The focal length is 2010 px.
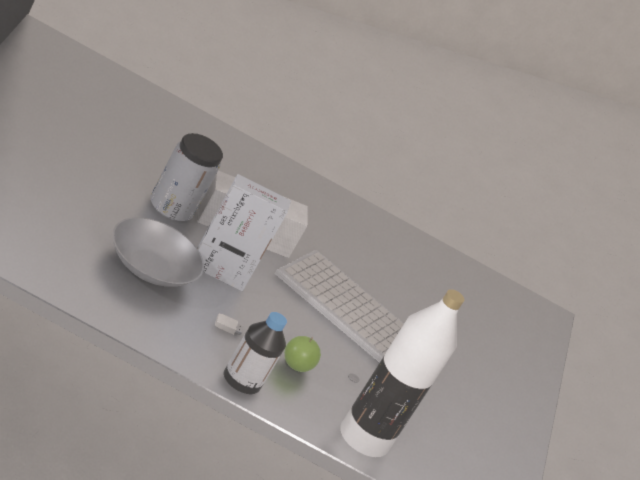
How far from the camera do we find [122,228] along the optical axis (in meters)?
3.33

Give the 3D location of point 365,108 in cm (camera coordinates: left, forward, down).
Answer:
(-12.4, 548.8, -35.8)

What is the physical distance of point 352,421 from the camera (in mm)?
3190

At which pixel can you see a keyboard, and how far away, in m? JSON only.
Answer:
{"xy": [342, 302], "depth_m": 3.477}

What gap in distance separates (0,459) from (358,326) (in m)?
0.78

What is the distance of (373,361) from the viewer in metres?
3.41

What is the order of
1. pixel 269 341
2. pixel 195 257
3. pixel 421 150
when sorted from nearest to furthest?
pixel 269 341 < pixel 195 257 < pixel 421 150

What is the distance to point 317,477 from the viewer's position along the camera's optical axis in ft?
13.59

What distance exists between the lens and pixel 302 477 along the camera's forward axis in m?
4.12

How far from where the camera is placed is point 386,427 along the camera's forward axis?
10.384ft

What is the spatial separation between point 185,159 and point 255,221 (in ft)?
0.59

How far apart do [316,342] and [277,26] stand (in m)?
2.47

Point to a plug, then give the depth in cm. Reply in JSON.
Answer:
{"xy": [228, 324], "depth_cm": 328.2}

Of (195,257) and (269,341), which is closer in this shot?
(269,341)

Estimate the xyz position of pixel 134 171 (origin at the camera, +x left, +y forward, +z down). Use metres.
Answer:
(0.325, 3.530, -0.120)

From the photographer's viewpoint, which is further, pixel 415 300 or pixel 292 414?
pixel 415 300

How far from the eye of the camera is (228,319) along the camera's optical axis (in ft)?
10.80

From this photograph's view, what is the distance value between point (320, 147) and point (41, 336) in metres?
1.33

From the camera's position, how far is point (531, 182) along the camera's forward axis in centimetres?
559.5
